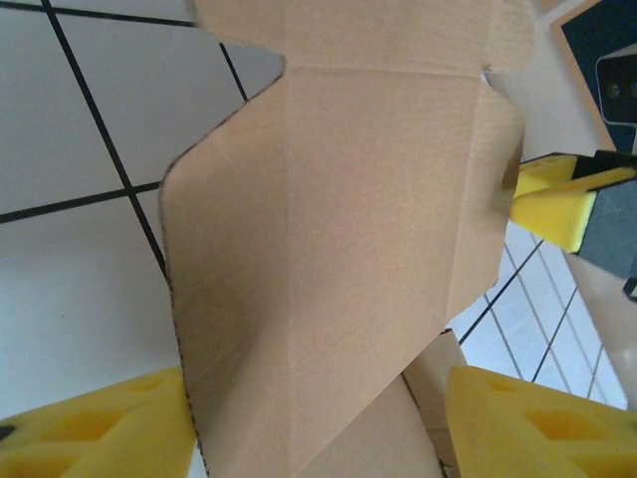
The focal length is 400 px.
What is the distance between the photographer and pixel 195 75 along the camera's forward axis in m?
0.246

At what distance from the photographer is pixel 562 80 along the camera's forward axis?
587mm

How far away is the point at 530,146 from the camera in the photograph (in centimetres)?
63.5

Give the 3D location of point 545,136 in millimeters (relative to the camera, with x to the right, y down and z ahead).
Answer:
(363, -165, 619)

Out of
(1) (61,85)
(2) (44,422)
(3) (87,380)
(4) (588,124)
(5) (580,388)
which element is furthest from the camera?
(4) (588,124)

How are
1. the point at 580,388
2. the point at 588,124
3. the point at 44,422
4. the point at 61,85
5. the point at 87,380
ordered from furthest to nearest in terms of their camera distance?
the point at 588,124 > the point at 580,388 > the point at 61,85 > the point at 87,380 > the point at 44,422

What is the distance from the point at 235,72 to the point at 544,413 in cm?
26.6

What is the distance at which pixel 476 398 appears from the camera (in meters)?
0.077

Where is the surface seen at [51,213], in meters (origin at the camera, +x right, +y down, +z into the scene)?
(-0.117, -0.012, 0.172)

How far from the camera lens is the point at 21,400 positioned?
5.84 inches

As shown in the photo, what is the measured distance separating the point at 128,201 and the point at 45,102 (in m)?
0.058

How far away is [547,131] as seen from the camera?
0.615 m

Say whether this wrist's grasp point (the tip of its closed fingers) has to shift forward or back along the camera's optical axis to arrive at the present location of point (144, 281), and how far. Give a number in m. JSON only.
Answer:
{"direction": "forward", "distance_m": 0.097}

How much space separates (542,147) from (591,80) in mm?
110

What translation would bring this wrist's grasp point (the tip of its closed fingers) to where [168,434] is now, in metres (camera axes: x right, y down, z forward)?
(-0.029, 0.002, -0.020)

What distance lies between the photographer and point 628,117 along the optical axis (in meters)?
0.239

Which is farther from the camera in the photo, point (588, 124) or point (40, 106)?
point (588, 124)

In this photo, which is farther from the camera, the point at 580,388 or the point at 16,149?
the point at 580,388

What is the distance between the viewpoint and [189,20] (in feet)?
0.836

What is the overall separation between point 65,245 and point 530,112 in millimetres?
672

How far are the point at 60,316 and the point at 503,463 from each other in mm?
170

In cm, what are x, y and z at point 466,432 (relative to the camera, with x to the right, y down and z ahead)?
(3.2, 4.0, 8.3)

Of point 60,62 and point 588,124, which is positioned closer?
point 60,62

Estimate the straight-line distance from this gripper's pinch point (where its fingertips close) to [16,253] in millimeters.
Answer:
145

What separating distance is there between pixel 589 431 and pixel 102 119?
0.225 metres

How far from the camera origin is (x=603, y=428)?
64 millimetres

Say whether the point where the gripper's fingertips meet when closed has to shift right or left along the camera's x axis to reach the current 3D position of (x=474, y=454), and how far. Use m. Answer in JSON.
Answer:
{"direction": "right", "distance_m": 0.030}
